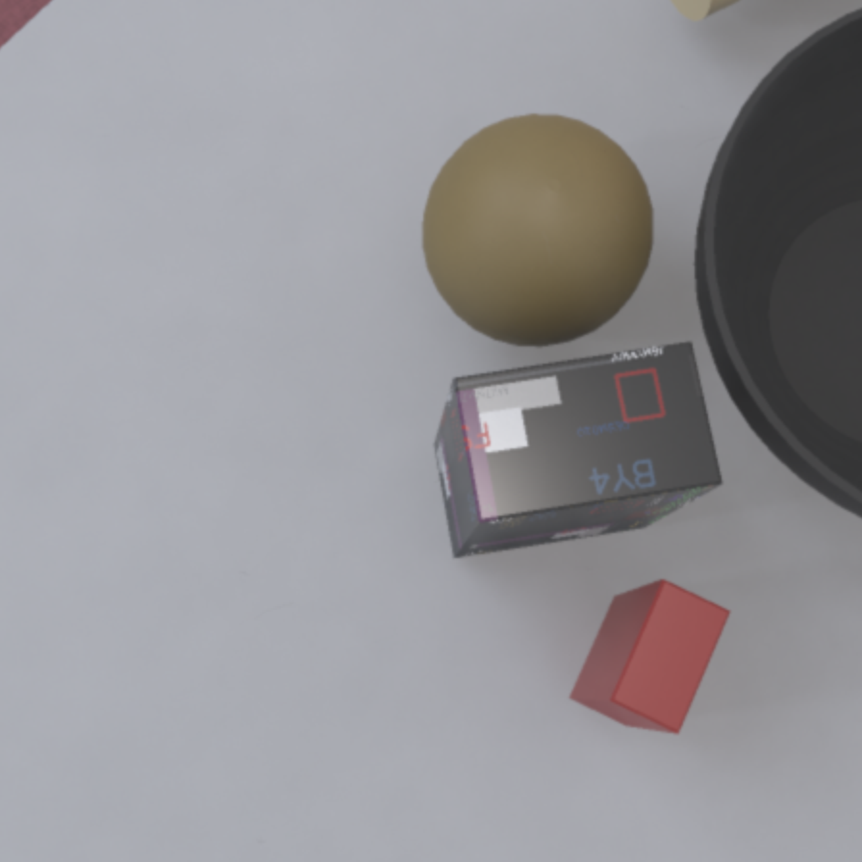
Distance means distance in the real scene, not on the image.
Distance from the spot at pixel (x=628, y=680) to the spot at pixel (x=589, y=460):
57 mm
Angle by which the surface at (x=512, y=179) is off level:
21°
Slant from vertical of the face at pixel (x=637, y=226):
38°
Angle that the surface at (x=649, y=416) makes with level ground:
0°
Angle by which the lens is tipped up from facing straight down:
12°
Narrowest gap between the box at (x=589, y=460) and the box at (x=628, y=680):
19 mm
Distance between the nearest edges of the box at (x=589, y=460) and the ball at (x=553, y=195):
18 mm
